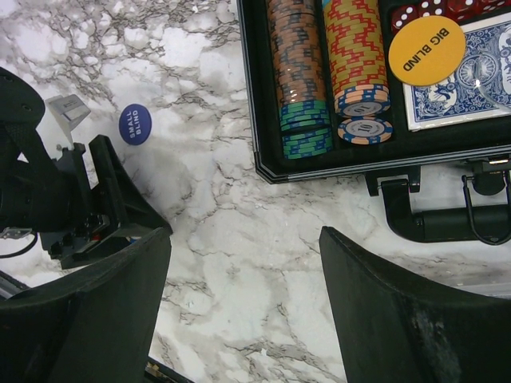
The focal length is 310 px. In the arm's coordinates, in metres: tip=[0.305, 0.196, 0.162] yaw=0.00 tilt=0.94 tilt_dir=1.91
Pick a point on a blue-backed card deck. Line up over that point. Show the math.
Blue-backed card deck: pixel (451, 101)
Going straight down, the gripper lands at: (318, 213)
Error right in the image ~ 0.101 m
Error up in the image ~ 0.081 m
Image right, in the arm's axes = (cos(yaw), sin(yaw)) = (cos(0.00), sin(0.00)) = (1.000, 0.000)
Image up, in the arm's axes = (-sin(yaw), cos(yaw)) = (0.000, 1.000)
Move = error right * image right + error up * image up = 0.101 * (1.000, 0.000) + 0.081 * (0.000, 1.000) = (0.101, 0.081) m
Target = tip + move = (0.305, 0.196) + (0.101, 0.081) = (0.406, 0.277) m
Distance to move = sqrt(0.101**2 + 0.081**2) = 0.129 m
Lined up already (within 0.02 m)? 0.129 >= 0.02, so no
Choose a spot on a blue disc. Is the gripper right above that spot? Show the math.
Blue disc: pixel (136, 123)
Going straight down, the gripper lands at: (318, 213)
Error right in the image ~ -0.209 m
Error up in the image ~ 0.102 m
Image right, in the arm's axes = (cos(yaw), sin(yaw)) = (cos(0.00), sin(0.00)) = (1.000, 0.000)
Image up, in the arm's axes = (-sin(yaw), cos(yaw)) = (0.000, 1.000)
Move = error right * image right + error up * image up = -0.209 * (1.000, 0.000) + 0.102 * (0.000, 1.000) = (-0.209, 0.102) m
Target = tip + move = (0.305, 0.196) + (-0.209, 0.102) = (0.096, 0.298) m
Distance to move = sqrt((-0.209)**2 + 0.102**2) = 0.233 m
Lined up (within 0.02 m)? 0.233 >= 0.02, so no
